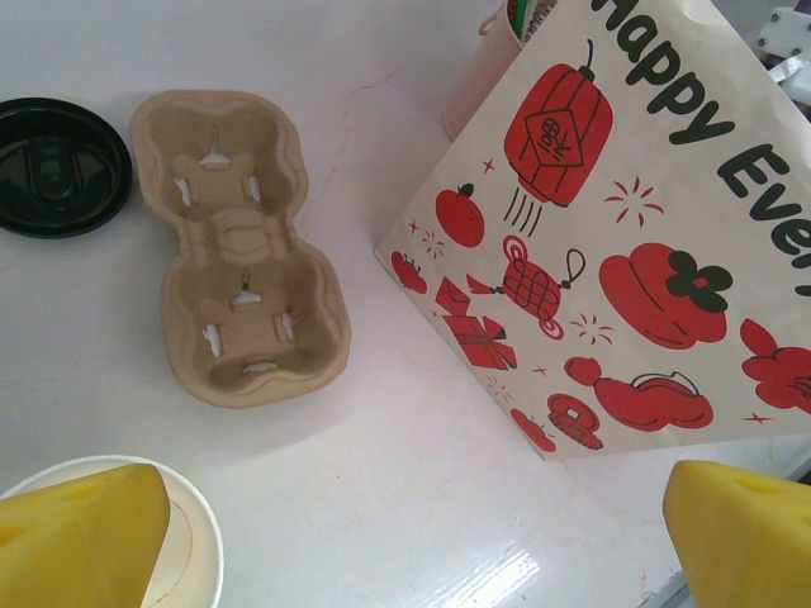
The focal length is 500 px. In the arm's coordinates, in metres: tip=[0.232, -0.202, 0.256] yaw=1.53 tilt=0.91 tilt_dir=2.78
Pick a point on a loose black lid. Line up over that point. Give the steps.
Loose black lid: at (57, 165)
Spot straight below the gripper: (266, 506)
Error right in the picture ≈ -0.153 m
Error up in the picture ≈ 0.201 m
Picture right, in the arm's axes = (cos(yaw), sin(yaw)) = (cos(1.53), sin(1.53)) = (0.041, 0.999)
Picture up, in the arm's axes = (-sin(yaw), cos(yaw)) = (-0.999, 0.041)
Move = error right · picture right + error up · picture up = -0.153 · (0.041, 0.999) + 0.201 · (-0.999, 0.041) = (-0.207, -0.145) m
New position = tip + move = (0.232, -0.202) + (-0.207, -0.145) = (0.025, -0.347) m
Distance to move = √((-0.207)² + (-0.145)²) = 0.253 m
Lined up before the move (within 0.02 m)? 0.253 ≥ 0.02, so no
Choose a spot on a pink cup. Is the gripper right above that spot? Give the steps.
Pink cup: at (488, 62)
Spot straight below the gripper: (266, 506)
Error right in the picture ≈ 0.124 m
Error up in the picture ≈ 0.317 m
Picture right, in the arm's axes = (cos(yaw), sin(yaw)) = (cos(1.53), sin(1.53)) = (0.041, 0.999)
Picture up, in the arm's axes = (-sin(yaw), cos(yaw)) = (-0.999, 0.041)
Move = error right · picture right + error up · picture up = 0.124 · (0.041, 0.999) + 0.317 · (-0.999, 0.041) = (-0.312, 0.137) m
New position = tip + move = (0.232, -0.202) + (-0.312, 0.137) = (-0.080, -0.065) m
Distance to move = √((-0.312)² + 0.137²) = 0.341 m
Lined up (within 0.02 m)? 0.341 ≥ 0.02, so no
